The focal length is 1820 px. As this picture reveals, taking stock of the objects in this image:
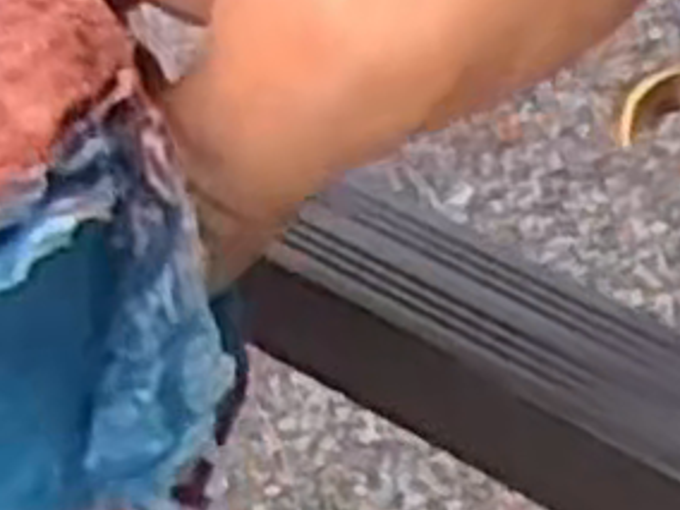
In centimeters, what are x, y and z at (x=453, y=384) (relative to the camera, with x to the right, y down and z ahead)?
(1.8, 2.1, 29.2)

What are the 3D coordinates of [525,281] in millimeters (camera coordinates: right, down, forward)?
(30, 4, 295)

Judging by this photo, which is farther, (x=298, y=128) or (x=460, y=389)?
(x=460, y=389)

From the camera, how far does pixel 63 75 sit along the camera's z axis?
19.4 cm

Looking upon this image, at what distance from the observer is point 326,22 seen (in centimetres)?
20.4

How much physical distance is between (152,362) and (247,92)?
0.033 metres

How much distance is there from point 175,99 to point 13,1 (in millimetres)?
32

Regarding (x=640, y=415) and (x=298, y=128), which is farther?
(x=640, y=415)

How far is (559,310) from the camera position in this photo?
0.962 feet

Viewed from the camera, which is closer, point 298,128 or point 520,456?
point 298,128

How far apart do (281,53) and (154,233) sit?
1.00 inches

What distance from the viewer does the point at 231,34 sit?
21.1cm

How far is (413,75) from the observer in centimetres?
20.6

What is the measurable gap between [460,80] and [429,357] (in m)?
0.093

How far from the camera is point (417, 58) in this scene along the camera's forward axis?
0.205 metres

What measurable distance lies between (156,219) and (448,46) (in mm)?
39

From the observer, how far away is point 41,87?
0.633 ft

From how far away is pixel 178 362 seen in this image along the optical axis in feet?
0.699

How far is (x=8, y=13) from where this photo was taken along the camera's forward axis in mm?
198

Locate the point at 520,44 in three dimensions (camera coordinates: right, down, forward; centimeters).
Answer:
(2.1, -2.4, 20.7)

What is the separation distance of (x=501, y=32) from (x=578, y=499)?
0.348 ft
